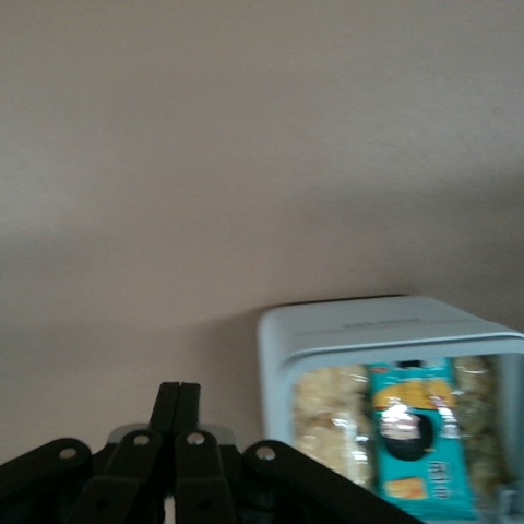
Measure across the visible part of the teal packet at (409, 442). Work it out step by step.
Physical size ≈ 5.0 cm
Opposite edges: (376, 445), (459, 438)
Apparent size = √((459 - 376)² + (445 - 438)²) = 83 px
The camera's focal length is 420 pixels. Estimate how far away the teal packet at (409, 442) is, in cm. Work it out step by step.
Distance from the camera = focal length × physical size / apparent size = 420 × 5.0 / 83 = 25.3 cm
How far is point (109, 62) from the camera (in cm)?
31.2
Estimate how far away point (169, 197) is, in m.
0.327
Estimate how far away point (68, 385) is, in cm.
35.5
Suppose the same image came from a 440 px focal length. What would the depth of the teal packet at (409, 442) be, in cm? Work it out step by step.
Distance from the camera = focal length × physical size / apparent size = 440 × 5.0 / 83 = 26.5 cm
